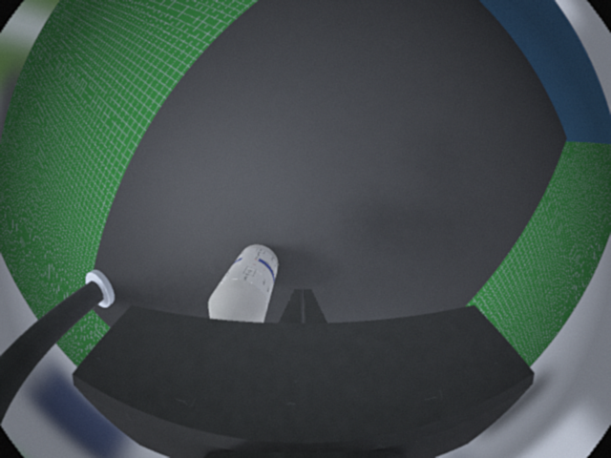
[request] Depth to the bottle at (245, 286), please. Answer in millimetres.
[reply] Around 216 millimetres.
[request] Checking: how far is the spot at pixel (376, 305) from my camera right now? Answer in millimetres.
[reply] 362 millimetres, roughly.
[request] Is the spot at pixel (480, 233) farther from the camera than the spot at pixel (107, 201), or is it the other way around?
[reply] the spot at pixel (107, 201)
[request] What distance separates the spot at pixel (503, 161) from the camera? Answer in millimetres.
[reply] Maybe 292 millimetres.
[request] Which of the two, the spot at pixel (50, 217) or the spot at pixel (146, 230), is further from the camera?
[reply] The spot at pixel (50, 217).
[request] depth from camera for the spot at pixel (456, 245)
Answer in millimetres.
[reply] Approximately 334 millimetres.
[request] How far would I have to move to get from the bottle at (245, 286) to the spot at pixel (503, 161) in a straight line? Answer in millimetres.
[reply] About 472 millimetres apart.
